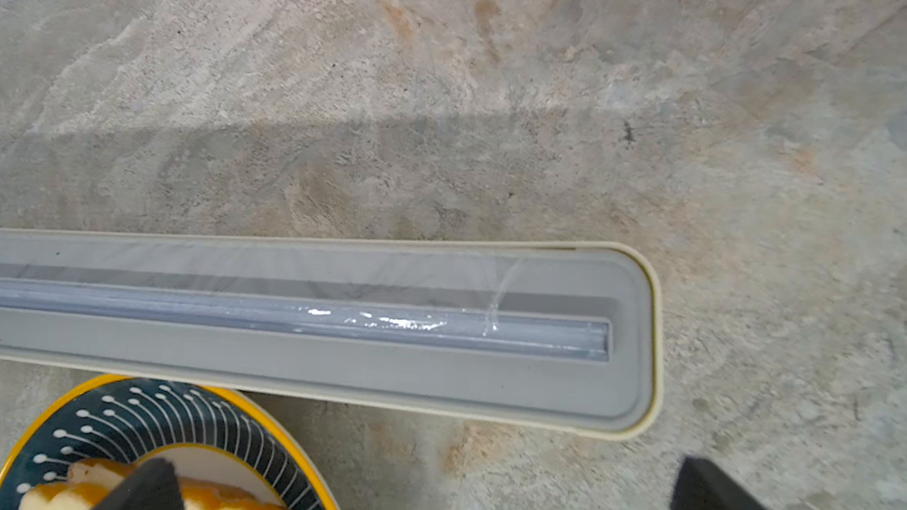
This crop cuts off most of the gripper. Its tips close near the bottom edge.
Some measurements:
Moving forward 0.04 metres along where it's aimed, does the hand stay short of the cream dispenser box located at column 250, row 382? Return a boolean.
=> True
Moving forward 0.2 metres along where it's aimed, does the hand stay short of the plastic wrap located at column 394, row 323? Return a boolean.
=> False
Is the plastic wrap sitting left or right of the fingertips?
=> To reach the plastic wrap, the hand has to go left.
What side-to-side motion aligns the claw with the cream dispenser box?
=> I need to move sideways to line up with the cream dispenser box, and the move is 0.069 metres left.
